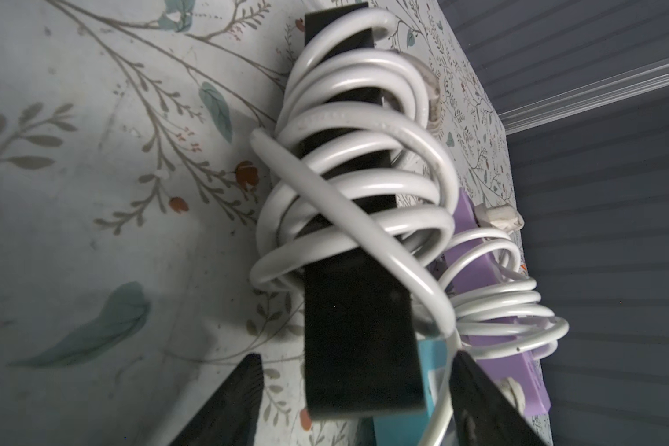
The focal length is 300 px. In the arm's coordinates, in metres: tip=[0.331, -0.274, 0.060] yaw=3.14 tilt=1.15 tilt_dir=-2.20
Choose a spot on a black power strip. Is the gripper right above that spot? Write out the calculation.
Black power strip: at (354, 310)
Where the gripper would land: (273, 358)
Gap right in the image ≈ -0.017 m, after correcting for the viewing angle (in raw pixels, the point is right of the landing spot)
Gap up in the image ≈ 0.016 m
Image right, in the arm's axes = (cos(yaw), sin(yaw)) = (cos(3.14), sin(3.14)) = (-1.000, 0.002)
Image up, in the arm's axes = (-sin(yaw), cos(yaw)) = (-0.002, -1.000)
Move = gap right · image right + gap up · image up = -0.017 · (-1.000, 0.002) + 0.016 · (-0.002, -1.000) = (0.017, -0.016) m
Goal = tip + move = (0.331, -0.274) + (0.017, -0.016) = (0.348, -0.290) m
Distance to move = √(0.017² + (-0.016)²) = 0.023 m
Lined up (within 0.02 m)? 0.023 ≥ 0.02, so no
